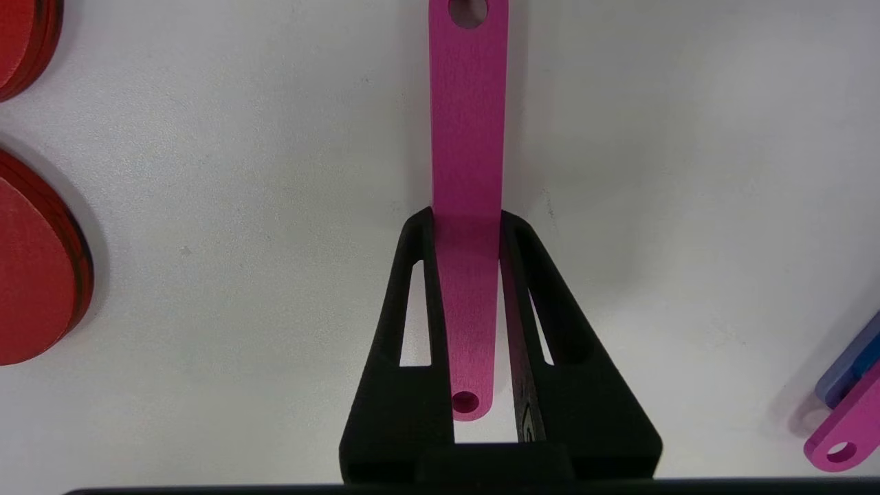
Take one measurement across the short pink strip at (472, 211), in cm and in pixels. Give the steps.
Physical size ≈ 1.7 cm
Edges: (432, 211), (500, 211)
Size in the image = 500 - 432 = 68 px
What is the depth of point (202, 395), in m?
0.150
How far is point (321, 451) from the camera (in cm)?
16.0
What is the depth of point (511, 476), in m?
0.057
